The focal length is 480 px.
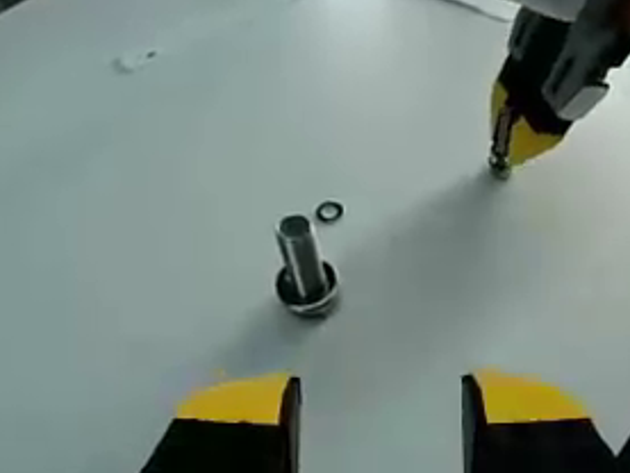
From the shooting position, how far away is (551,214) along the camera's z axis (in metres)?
0.31

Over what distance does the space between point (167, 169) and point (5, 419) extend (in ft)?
0.79

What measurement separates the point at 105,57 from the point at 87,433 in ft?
1.58

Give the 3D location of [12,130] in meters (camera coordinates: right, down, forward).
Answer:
(-0.359, -0.108, 0.476)

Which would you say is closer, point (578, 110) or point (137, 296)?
point (578, 110)

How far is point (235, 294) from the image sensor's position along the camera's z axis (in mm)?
305

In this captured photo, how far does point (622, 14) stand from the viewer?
0.19m

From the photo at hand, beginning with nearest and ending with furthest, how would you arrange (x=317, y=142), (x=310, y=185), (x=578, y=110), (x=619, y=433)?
(x=619, y=433) < (x=578, y=110) < (x=310, y=185) < (x=317, y=142)

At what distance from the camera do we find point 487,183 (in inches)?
13.24

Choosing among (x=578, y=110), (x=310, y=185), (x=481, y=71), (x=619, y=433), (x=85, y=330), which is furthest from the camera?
(x=481, y=71)

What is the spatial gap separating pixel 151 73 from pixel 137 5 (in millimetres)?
261

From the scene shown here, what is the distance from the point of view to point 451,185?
0.34 m

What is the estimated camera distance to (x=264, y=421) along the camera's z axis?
89 millimetres

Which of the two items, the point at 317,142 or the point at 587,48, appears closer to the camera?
the point at 587,48

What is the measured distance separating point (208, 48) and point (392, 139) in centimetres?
27.8

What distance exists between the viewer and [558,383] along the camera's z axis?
23.5 centimetres

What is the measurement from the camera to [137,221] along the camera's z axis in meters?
0.36

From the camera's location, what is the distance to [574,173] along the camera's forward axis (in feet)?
1.08

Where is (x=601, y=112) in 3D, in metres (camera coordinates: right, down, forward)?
(0.261, -0.107, 0.373)

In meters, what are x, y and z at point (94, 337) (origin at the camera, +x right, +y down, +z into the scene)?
(-0.147, 0.071, 0.293)

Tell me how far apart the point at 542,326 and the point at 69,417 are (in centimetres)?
29.0

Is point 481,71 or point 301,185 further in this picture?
point 481,71

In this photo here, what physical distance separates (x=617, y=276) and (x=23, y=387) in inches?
15.66
